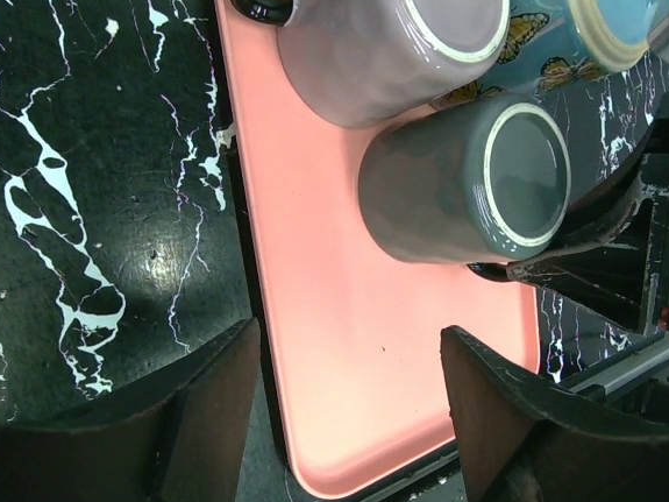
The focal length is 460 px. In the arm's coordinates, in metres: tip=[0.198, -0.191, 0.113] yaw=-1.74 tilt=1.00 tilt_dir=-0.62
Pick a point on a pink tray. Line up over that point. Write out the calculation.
Pink tray: pixel (355, 317)
Going straight down, the gripper lands at: (240, 308)
Error right in the picture ≈ 0.070 m
Error up in the picture ≈ -0.008 m
Picture right, in the arm's axes = (cos(yaw), sin(yaw)) = (cos(-1.74), sin(-1.74)) = (-0.168, -0.986)
Picture up, in the arm's axes = (-sin(yaw), cos(yaw)) = (0.986, -0.168)
Move = error right × picture right + error up × picture up = 0.070 × (-0.168, -0.986) + (-0.008) × (0.986, -0.168) = (-0.020, -0.068) m
Goal = tip + move = (0.198, -0.191) + (-0.020, -0.068) = (0.178, -0.259) m
Length of the move = √((-0.020)² + (-0.068)²) = 0.071 m
Lined up already (within 0.02 m)? 0.071 ≥ 0.02, so no
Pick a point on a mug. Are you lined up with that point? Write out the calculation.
Mug: pixel (464, 185)
Going straight down, the gripper lands at: (240, 308)
Error right in the picture ≈ 0.077 m
Error up in the picture ≈ 0.061 m
Picture right, in the arm's axes = (cos(yaw), sin(yaw)) = (cos(-1.74), sin(-1.74)) = (-0.168, -0.986)
Picture up, in the arm's axes = (-sin(yaw), cos(yaw)) = (0.986, -0.168)
Move = error right × picture right + error up × picture up = 0.077 × (-0.168, -0.986) + 0.061 × (0.986, -0.168) = (0.047, -0.086) m
Goal = tip + move = (0.198, -0.191) + (0.047, -0.086) = (0.245, -0.277) m
Length of the move = √(0.047² + (-0.086)²) = 0.098 m
Lined up (within 0.02 m)? 0.098 ≥ 0.02, so no
